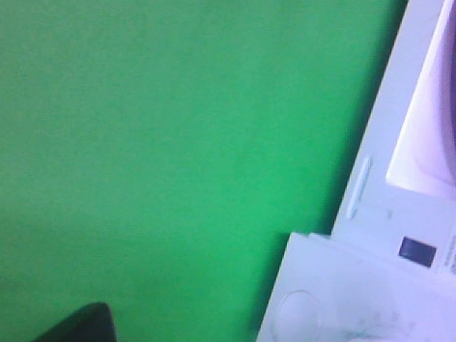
Estimate how much forward motion is left before the fingertips draw even with the green cloth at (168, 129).
About 5.2 inches.
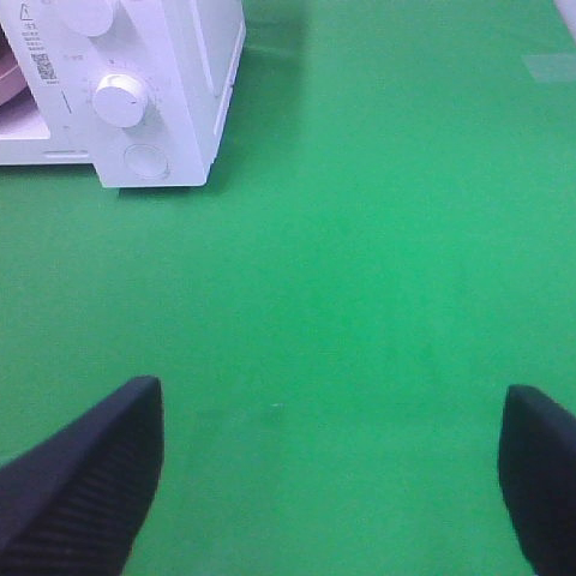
Estimate how much forward motion is left before the fingertips draw even with the round door button at (119, 101).
About 13.9 inches.
